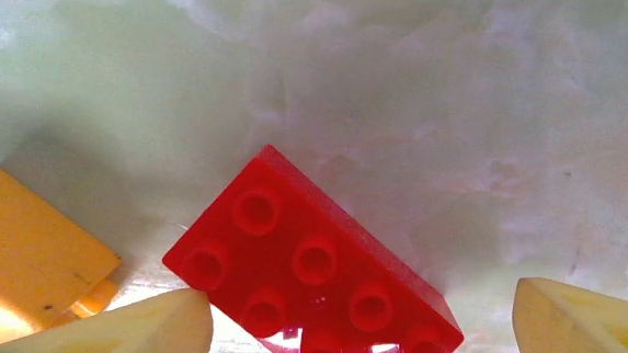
[request] Is the orange-yellow lego near (55, 266) to your left, gripper-wise? Reply YES or NO.
[reply] YES
